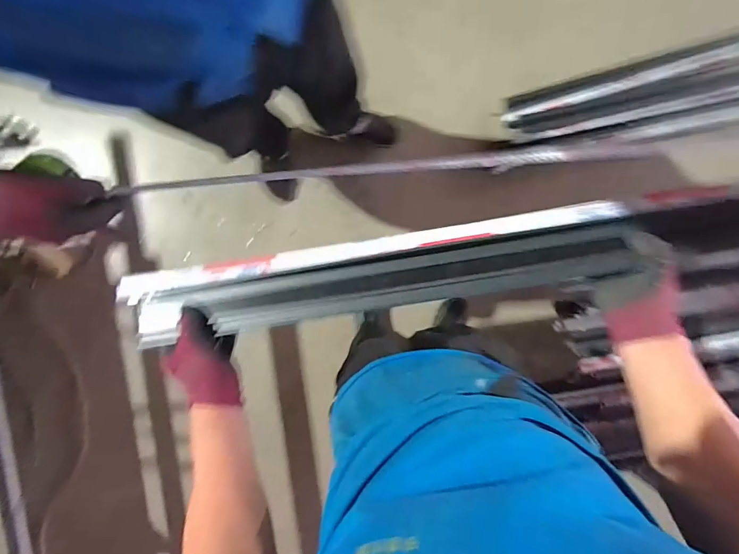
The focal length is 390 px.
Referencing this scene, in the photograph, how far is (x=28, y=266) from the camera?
4.517ft

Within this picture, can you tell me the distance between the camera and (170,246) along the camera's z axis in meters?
1.388

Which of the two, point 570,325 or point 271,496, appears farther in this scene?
point 271,496

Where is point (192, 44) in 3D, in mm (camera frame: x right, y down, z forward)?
(-204, -267, 449)

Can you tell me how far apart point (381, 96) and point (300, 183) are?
1.515 ft

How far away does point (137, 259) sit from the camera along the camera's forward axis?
55.91 inches

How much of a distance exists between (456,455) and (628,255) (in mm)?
363

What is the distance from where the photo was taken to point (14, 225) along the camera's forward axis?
44.4cm

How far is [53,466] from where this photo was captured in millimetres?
1469

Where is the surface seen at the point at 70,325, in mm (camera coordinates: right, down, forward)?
(-1119, 182, 1460)

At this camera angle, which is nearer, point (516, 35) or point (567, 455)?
point (567, 455)

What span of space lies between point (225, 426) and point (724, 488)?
521mm

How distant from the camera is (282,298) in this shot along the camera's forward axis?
57.2 cm

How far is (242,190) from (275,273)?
943 mm

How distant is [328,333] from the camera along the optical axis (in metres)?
1.433

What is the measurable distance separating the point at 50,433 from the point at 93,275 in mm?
636

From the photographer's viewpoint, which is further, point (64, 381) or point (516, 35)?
point (64, 381)

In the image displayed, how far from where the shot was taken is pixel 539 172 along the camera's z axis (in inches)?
53.58

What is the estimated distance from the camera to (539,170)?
1356mm

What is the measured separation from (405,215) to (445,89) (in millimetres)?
501

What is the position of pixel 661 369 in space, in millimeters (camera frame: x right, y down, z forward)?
(333, 106, 445)

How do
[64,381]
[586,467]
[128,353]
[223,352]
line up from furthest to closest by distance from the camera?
[64,381] → [128,353] → [223,352] → [586,467]

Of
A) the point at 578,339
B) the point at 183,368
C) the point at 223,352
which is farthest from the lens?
the point at 578,339
